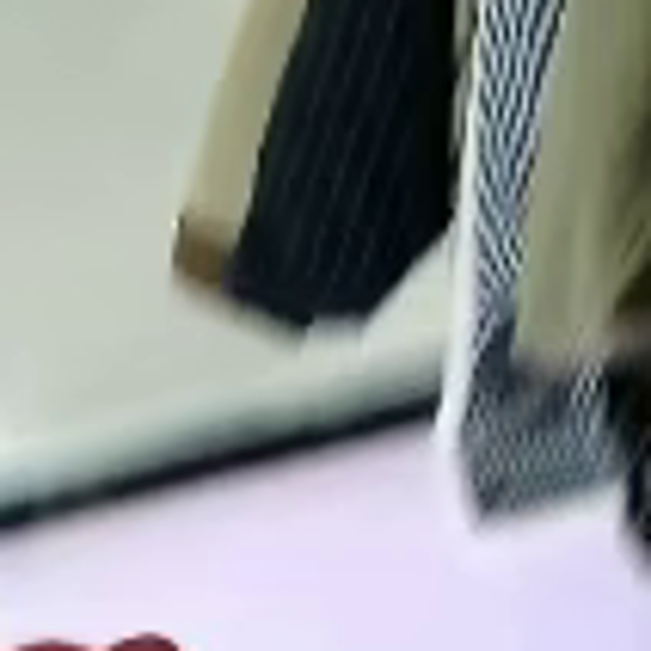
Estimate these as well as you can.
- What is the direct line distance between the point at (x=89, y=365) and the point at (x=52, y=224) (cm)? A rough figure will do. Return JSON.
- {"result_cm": 11}
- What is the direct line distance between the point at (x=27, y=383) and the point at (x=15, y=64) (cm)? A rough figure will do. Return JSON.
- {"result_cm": 24}
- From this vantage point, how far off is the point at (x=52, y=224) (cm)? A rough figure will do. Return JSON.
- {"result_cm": 106}
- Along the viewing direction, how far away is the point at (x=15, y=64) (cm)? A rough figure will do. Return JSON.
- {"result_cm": 106}
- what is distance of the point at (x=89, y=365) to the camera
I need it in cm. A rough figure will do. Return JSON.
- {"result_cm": 106}
